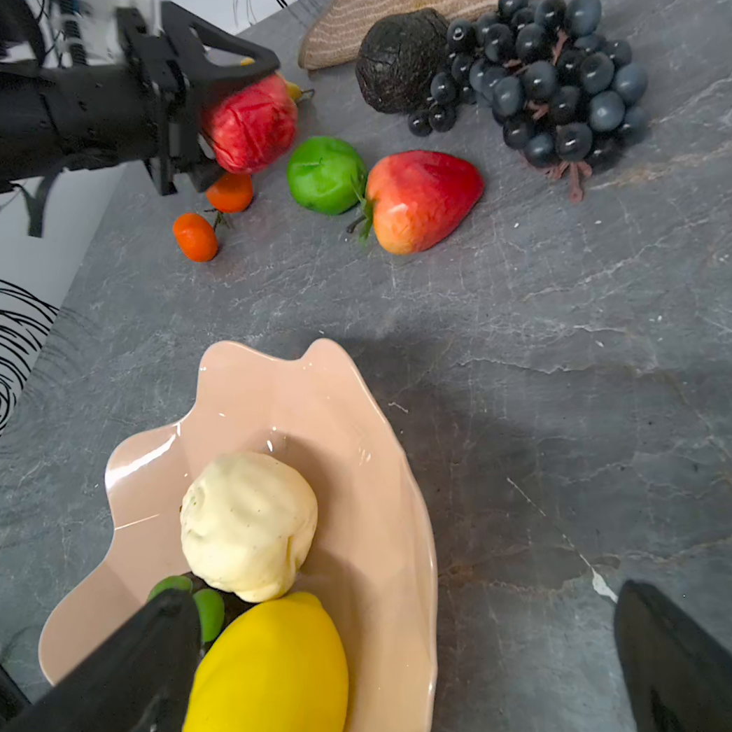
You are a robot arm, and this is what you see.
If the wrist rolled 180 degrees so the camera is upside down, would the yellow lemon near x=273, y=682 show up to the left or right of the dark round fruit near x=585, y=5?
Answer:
Right.
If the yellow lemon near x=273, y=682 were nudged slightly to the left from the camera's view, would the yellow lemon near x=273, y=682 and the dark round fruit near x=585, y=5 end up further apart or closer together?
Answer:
Further apart.
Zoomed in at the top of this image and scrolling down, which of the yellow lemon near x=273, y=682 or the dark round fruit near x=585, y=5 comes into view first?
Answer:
The dark round fruit.
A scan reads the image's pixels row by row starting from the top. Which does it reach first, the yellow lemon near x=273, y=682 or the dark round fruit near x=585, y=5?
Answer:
The dark round fruit.
